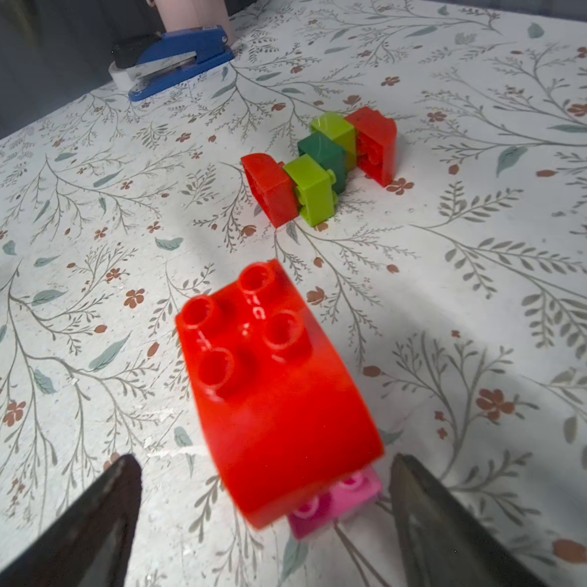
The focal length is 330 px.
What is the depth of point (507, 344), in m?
0.15
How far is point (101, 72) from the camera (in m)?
0.55
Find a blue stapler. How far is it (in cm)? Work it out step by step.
Pixel: (186, 52)
Opposite edges: (129, 77), (225, 34)
Apparent size = sqrt((225 - 129)**2 + (77 - 34)**2) = 105 px
Real size ~ 14.0 cm
Distance from the camera = focal length * real size / apparent size = 330 * 14.0 / 105 = 44.0 cm
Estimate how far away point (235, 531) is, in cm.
14.0
